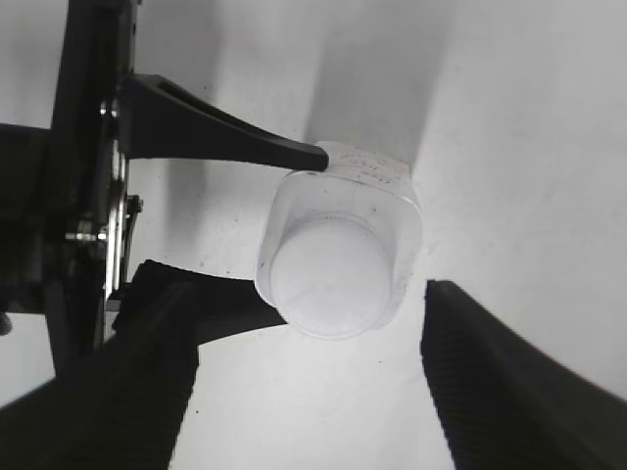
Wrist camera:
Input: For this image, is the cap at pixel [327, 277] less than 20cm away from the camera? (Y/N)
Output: Y
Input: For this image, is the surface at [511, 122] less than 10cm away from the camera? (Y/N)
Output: N
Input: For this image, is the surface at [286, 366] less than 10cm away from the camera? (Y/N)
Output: N
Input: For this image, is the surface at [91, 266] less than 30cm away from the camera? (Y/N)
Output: Y
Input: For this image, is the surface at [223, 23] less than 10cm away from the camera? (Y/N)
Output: N
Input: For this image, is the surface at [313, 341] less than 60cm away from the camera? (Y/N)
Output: Y
